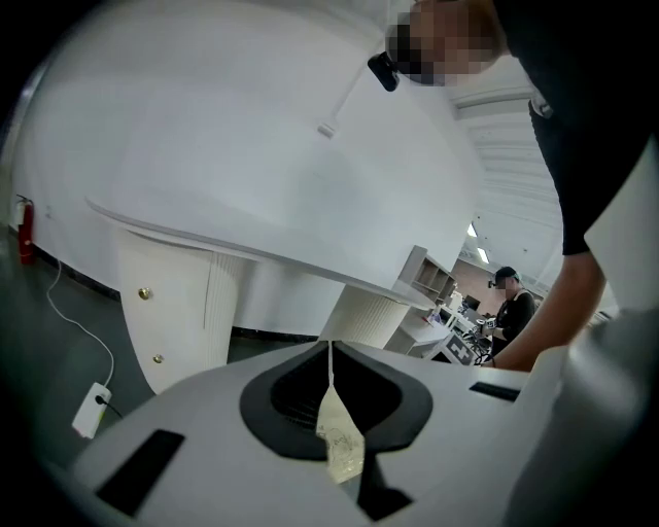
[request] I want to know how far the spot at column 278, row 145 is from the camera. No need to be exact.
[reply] 62 centimeters
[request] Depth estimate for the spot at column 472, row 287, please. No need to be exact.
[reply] 339 centimeters
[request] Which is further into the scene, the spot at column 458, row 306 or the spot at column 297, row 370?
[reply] the spot at column 458, row 306
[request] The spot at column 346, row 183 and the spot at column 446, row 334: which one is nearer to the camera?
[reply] the spot at column 346, row 183
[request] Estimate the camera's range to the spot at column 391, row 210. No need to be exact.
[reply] 97 centimeters
